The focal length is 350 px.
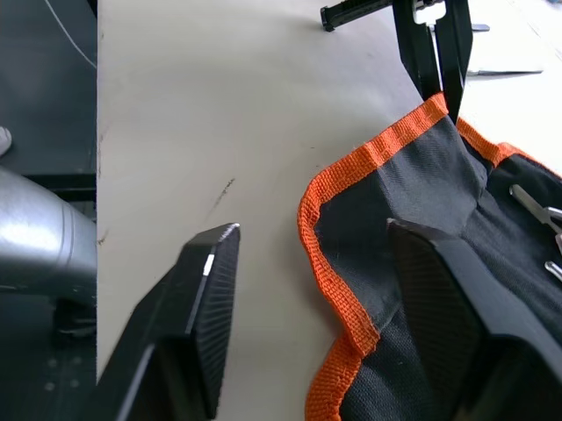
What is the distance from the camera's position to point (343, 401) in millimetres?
103

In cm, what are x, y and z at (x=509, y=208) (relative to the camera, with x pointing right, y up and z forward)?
(12.0, -0.1, 17.6)

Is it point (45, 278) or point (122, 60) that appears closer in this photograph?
point (122, 60)

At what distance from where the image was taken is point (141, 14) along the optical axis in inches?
7.21

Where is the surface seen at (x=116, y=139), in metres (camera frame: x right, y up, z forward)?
(-0.068, 0.028, 0.141)

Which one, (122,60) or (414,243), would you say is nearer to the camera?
(414,243)

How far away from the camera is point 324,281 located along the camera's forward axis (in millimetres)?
125

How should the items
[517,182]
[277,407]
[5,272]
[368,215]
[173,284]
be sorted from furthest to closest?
[5,272] > [517,182] > [368,215] > [277,407] > [173,284]

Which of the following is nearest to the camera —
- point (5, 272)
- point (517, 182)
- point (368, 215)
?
point (368, 215)

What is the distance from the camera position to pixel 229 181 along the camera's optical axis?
5.67 inches

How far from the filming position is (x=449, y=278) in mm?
65

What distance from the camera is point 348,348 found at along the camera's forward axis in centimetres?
11.6

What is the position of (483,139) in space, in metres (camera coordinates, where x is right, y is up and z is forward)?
(0.117, 0.039, 0.194)

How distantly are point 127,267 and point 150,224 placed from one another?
0.02 m

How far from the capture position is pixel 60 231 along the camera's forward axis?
0.983 ft

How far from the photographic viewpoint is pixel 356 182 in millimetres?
145

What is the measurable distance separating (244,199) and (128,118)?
62 millimetres

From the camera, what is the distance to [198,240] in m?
0.09

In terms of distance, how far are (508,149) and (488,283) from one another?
6.80 inches

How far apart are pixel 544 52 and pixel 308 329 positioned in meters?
0.36

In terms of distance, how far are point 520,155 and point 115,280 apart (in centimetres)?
22.0

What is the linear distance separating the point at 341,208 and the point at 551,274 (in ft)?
0.35

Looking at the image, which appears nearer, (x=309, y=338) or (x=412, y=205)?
(x=309, y=338)
